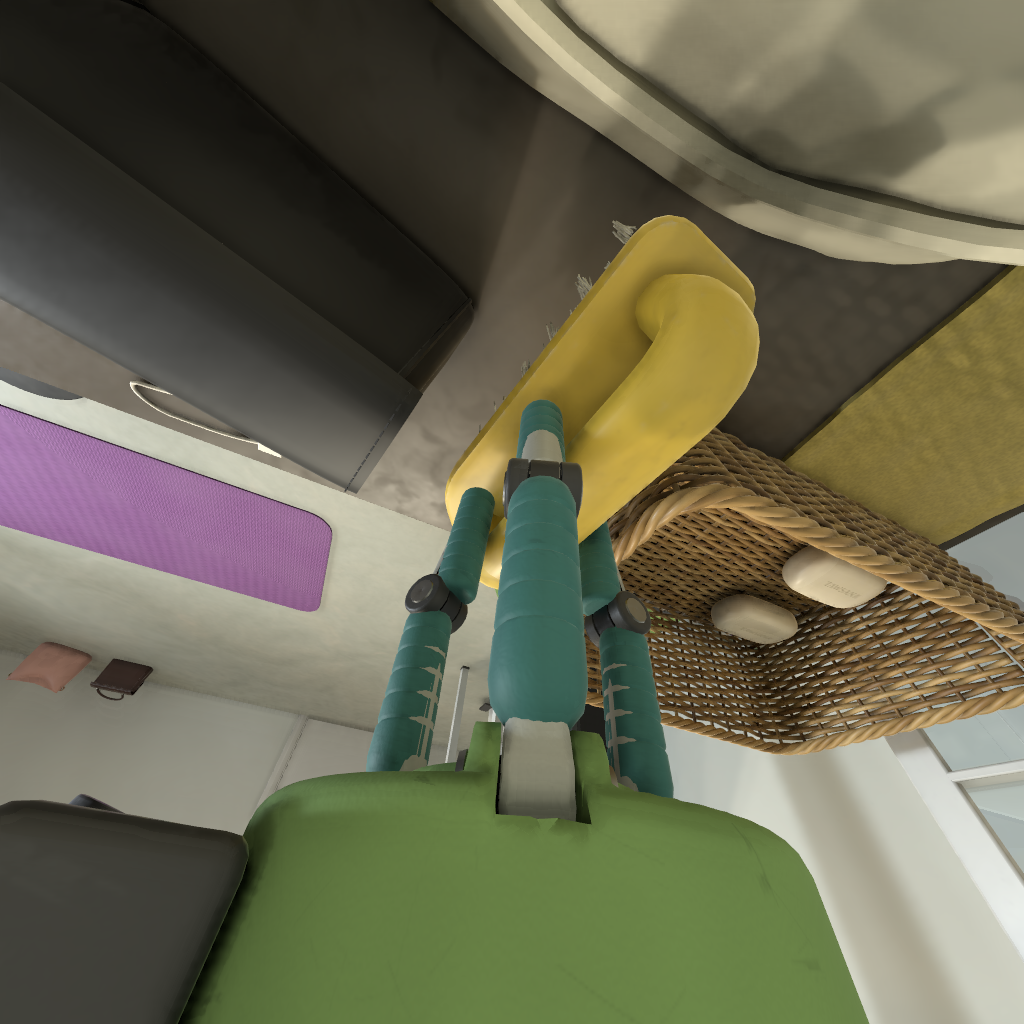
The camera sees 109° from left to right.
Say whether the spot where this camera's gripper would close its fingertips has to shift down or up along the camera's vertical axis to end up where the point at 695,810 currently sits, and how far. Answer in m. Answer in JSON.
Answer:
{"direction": "down", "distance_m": 0.036}

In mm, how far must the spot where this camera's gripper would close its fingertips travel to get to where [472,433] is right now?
183

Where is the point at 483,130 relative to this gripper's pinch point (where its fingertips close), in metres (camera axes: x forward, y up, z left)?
(0.052, 0.188, 0.023)

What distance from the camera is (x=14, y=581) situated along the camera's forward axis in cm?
150.4

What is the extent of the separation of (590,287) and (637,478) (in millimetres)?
75

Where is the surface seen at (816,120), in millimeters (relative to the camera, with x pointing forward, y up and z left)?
(92, 100, -78)

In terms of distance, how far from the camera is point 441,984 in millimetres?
26

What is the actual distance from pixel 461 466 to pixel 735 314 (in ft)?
0.364

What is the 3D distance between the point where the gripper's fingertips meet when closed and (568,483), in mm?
57

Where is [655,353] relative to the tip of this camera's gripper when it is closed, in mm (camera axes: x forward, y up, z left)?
(-45, 33, -26)

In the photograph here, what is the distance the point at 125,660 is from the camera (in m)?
1.977

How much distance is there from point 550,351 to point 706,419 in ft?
0.202

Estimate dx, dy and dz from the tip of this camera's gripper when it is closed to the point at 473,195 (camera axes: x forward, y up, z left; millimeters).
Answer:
(68, 170, 29)

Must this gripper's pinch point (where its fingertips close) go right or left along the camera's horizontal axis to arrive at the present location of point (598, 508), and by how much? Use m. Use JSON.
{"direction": "right", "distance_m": 0.018}

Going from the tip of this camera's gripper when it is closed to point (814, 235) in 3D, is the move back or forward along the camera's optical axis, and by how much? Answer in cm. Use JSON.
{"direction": "forward", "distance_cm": 2.0}

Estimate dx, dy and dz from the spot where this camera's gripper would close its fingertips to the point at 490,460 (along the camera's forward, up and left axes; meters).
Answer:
(0.027, 0.017, 0.017)

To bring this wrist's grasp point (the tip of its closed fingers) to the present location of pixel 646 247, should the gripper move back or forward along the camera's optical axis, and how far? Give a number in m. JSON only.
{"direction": "back", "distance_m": 0.026}

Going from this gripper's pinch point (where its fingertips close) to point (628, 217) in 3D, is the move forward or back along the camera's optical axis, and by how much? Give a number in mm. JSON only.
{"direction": "forward", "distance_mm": 70}

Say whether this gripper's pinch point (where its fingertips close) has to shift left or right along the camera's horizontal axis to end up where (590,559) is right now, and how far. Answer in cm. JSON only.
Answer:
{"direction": "right", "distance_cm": 1.8}

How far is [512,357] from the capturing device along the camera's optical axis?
0.255m
